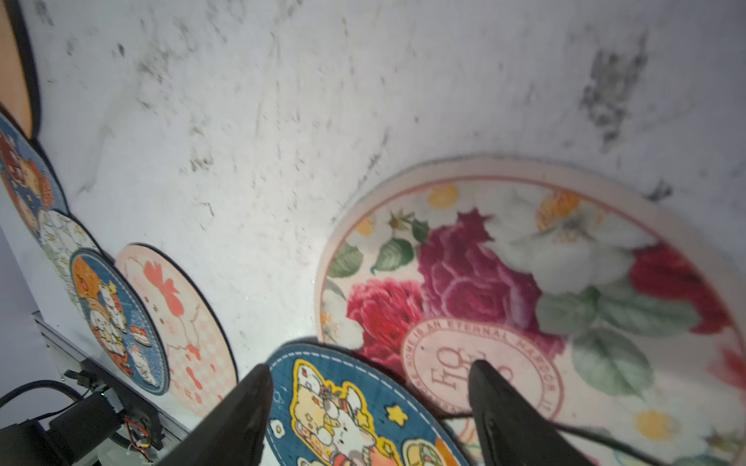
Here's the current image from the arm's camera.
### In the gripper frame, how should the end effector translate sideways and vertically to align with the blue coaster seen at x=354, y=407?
0.009 m to the left, 0.079 m down

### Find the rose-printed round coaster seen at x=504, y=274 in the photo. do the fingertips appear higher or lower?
lower

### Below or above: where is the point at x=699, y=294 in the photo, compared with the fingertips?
above

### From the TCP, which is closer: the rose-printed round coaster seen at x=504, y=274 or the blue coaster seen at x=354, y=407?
the rose-printed round coaster

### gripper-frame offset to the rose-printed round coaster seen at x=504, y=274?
0.054 m to the right, 0.026 m up, 0.024 m forward

